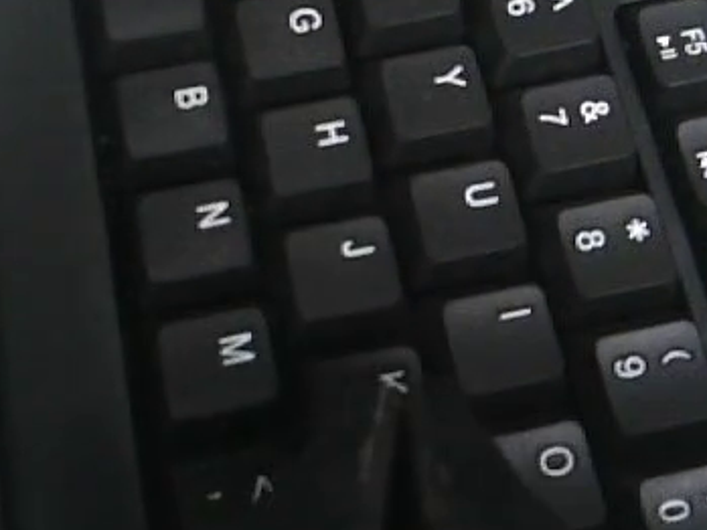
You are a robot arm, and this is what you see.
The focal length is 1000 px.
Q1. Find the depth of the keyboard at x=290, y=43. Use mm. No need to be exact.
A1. 146

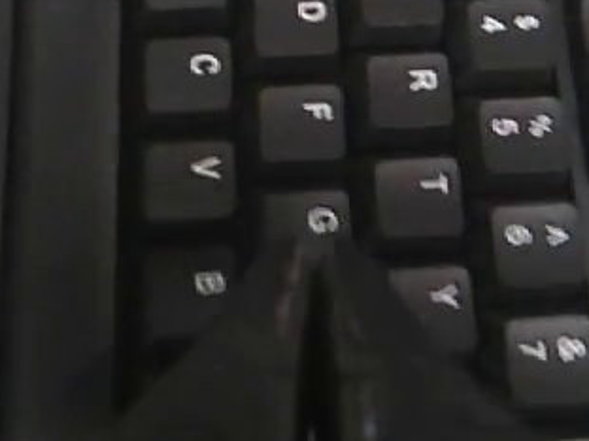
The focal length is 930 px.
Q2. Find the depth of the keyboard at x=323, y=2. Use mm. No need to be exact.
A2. 159

